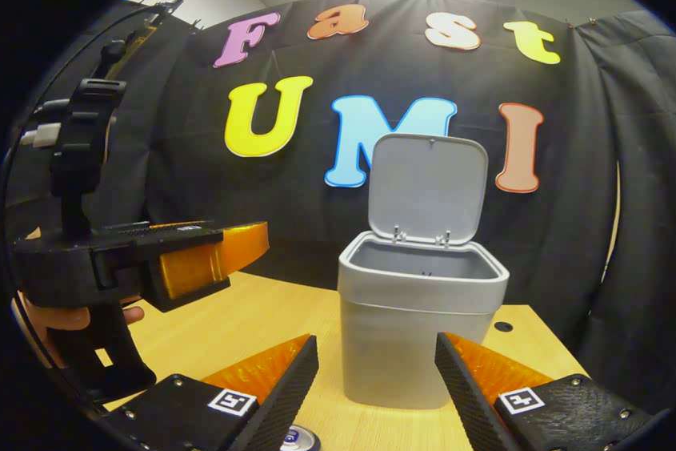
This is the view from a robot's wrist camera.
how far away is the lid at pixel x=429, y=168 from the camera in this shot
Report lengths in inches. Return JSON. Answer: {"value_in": 15.7}
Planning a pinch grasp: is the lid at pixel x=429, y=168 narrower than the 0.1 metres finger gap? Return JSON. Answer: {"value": false}
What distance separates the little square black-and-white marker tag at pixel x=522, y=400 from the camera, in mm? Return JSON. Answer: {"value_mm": 59}
